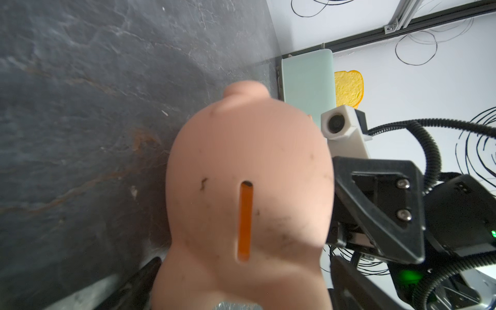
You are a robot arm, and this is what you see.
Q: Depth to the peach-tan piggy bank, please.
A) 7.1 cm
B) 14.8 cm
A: A) 7.1 cm
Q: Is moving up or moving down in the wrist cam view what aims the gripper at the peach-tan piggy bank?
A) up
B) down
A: A) up
